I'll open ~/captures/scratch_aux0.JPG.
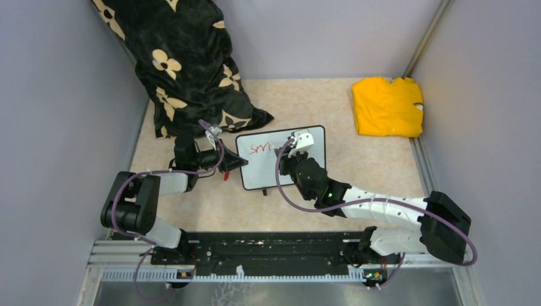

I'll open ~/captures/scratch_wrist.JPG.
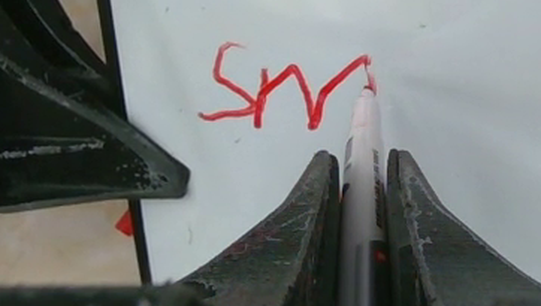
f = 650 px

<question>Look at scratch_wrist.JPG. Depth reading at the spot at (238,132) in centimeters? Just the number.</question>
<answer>24.9</answer>
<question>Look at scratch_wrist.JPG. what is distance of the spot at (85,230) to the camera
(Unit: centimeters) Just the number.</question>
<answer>42.2</answer>
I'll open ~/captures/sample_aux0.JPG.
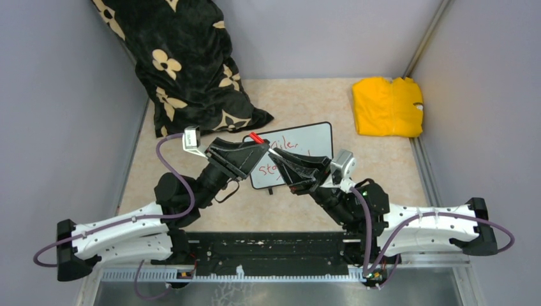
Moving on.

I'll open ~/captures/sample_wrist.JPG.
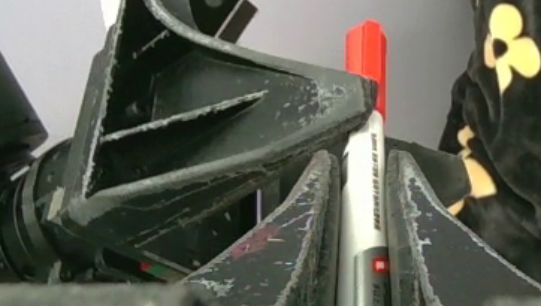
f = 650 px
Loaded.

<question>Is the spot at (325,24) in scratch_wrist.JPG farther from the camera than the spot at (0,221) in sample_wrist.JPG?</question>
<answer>No.</answer>
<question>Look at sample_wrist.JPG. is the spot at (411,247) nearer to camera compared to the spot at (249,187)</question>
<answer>Yes.</answer>
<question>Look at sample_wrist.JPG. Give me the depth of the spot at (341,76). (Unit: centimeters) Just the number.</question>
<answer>15.5</answer>
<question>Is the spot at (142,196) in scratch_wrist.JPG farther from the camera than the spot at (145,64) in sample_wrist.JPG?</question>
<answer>Yes.</answer>
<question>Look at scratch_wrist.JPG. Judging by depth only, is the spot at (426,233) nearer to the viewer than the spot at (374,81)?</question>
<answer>Yes.</answer>
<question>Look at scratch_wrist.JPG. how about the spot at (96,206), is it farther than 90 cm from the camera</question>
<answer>No.</answer>
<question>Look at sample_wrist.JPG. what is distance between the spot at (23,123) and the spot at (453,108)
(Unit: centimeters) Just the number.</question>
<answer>61.3</answer>
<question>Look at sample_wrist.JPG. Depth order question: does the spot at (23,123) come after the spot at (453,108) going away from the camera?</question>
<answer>No.</answer>
